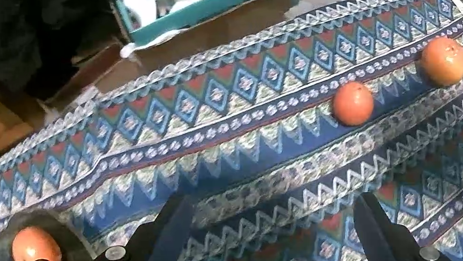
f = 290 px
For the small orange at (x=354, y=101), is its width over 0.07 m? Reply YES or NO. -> NO
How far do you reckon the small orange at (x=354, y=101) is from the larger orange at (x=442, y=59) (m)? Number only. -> 0.141
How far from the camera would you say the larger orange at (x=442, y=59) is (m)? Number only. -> 0.308
